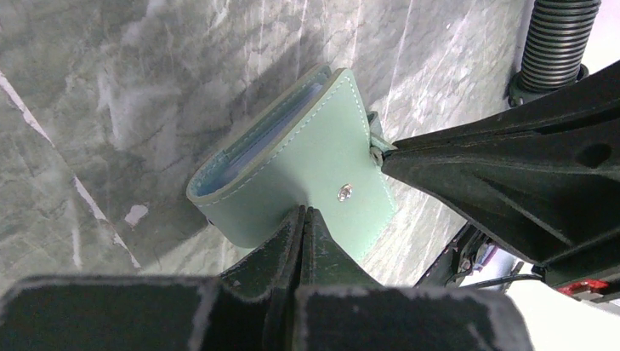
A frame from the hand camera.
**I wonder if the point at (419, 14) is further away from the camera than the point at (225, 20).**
Yes.

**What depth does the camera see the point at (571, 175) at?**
5.0 inches.

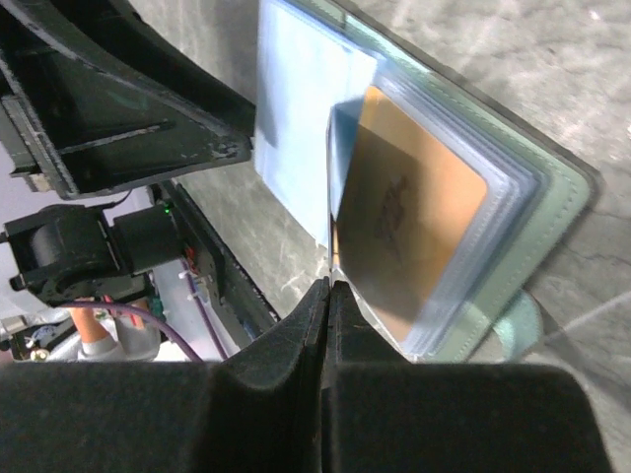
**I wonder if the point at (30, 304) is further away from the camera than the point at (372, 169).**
Yes.

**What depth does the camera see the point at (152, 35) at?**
8.7 inches.

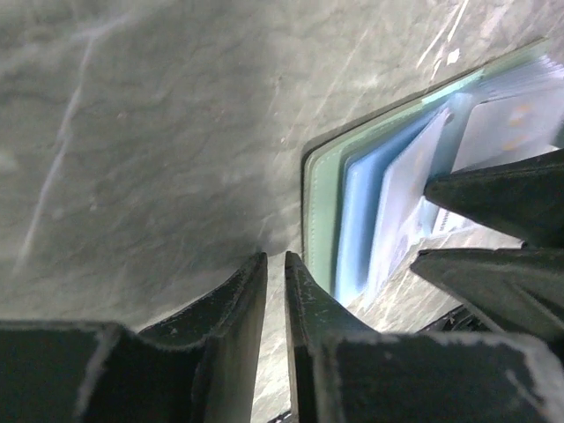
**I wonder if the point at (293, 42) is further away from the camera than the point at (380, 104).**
No.

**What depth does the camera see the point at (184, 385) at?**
2.0 inches.

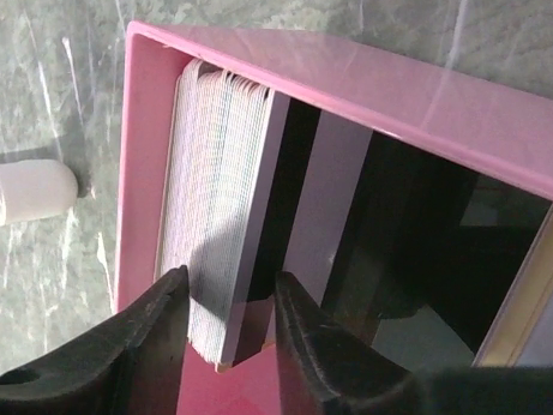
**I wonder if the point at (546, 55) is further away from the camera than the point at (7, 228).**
No.

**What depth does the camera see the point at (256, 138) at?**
4.6 inches.

